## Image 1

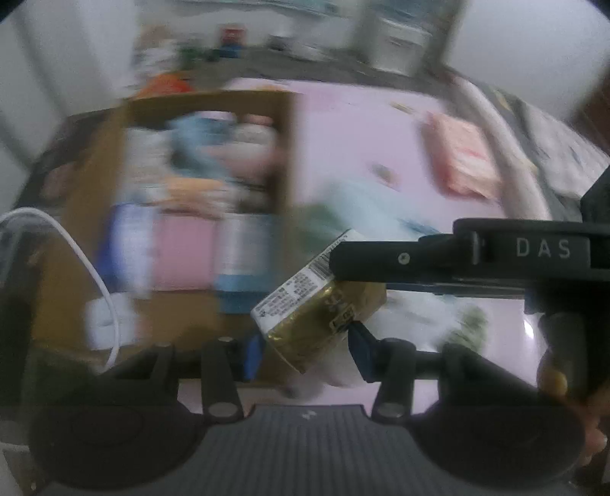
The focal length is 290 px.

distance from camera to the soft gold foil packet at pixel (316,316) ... 127 millimetres.
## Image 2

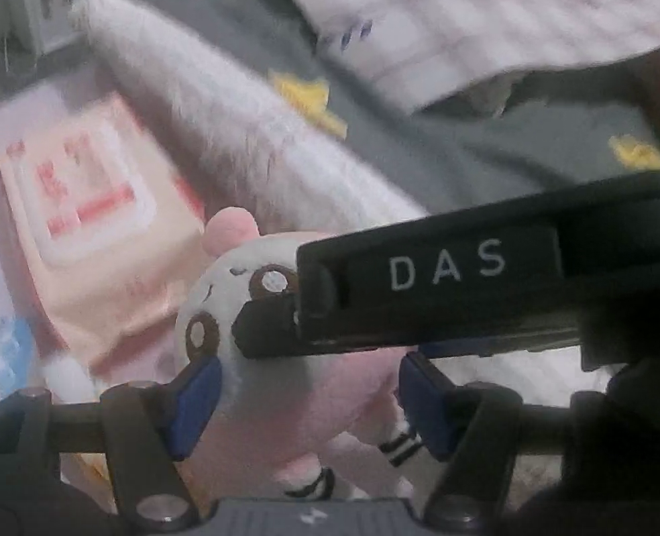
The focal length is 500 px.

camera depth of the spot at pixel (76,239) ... 270 millimetres.
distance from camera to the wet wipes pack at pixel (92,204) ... 285 millimetres.
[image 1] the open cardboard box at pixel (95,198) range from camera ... 316 millimetres.
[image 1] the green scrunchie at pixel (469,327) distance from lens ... 366 millimetres.
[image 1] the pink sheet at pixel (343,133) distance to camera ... 507 millimetres.
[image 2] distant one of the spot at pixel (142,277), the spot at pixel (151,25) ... The spot at pixel (151,25).
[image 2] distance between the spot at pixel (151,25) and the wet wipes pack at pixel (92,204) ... 166 millimetres.
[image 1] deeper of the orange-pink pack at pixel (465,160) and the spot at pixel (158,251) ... The orange-pink pack at pixel (465,160).
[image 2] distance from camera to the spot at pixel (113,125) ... 326 millimetres.
